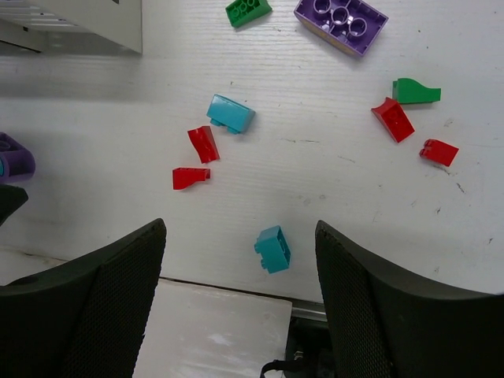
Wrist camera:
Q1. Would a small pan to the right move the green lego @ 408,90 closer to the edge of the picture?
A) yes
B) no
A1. B

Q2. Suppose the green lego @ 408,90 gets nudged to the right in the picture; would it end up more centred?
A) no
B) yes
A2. A

